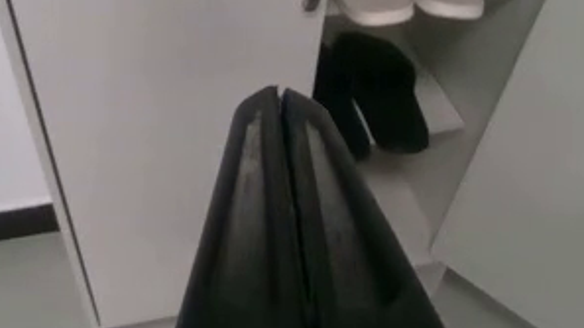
What distance is the point at (197, 158) from the camera at in centimetres? Reply in plain English.
=> The range from the camera to the point at (197, 158) is 66.6 cm.
Estimate the distance between the camera and the point at (32, 266). [centimetres] Reply in plain English.
=> The distance from the camera to the point at (32, 266) is 111.1 cm.
I need to know which of the point at (65, 116) and the point at (516, 124) is farther from the camera. Reply in plain English.
=> Between the point at (65, 116) and the point at (516, 124), the more distant from the lens is the point at (516, 124).
